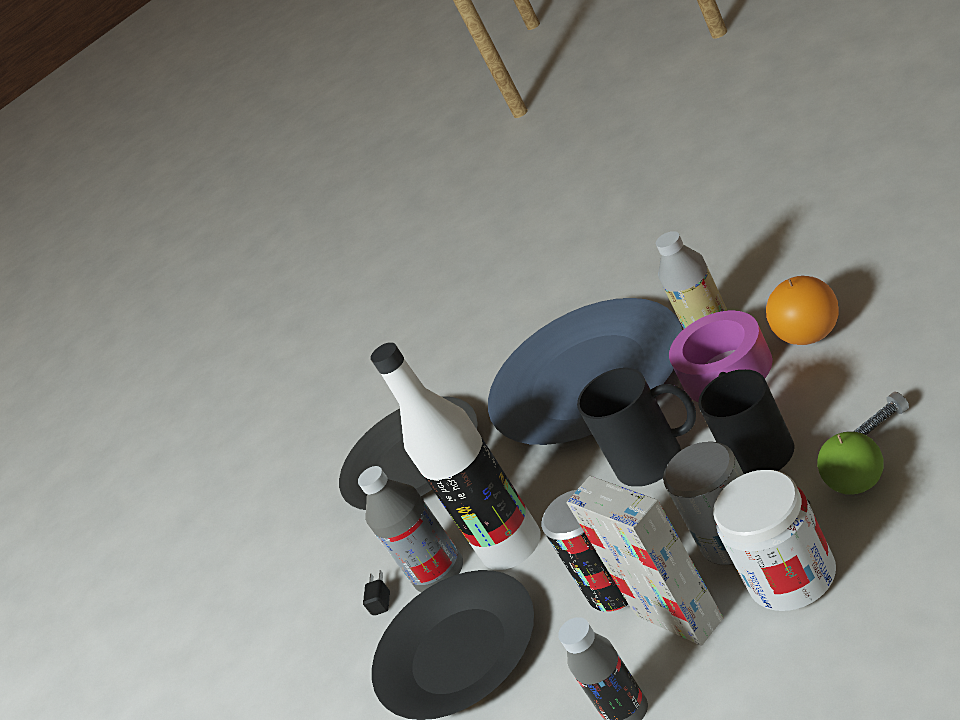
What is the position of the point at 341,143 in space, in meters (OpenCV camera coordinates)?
(-0.285, -0.445, 2.652)

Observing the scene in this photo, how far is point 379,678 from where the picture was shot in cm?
138.3

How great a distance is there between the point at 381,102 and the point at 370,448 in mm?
1193

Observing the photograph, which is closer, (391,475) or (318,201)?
(391,475)

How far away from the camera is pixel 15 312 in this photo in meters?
2.79

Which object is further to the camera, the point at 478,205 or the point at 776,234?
the point at 478,205

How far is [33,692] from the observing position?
5.542ft

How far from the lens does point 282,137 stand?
2.84 m

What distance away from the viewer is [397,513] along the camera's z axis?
55.61 inches

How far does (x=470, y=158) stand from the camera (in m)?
2.31

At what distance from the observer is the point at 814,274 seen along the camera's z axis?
62.74 inches

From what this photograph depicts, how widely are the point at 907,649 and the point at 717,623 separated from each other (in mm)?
185

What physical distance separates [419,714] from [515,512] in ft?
0.80

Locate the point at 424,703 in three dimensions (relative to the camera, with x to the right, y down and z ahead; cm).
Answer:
(-5.7, 35.5, 133.4)

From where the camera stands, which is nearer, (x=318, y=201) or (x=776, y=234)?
(x=776, y=234)

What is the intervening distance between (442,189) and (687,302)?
0.81 metres

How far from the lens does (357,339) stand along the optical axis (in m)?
2.00
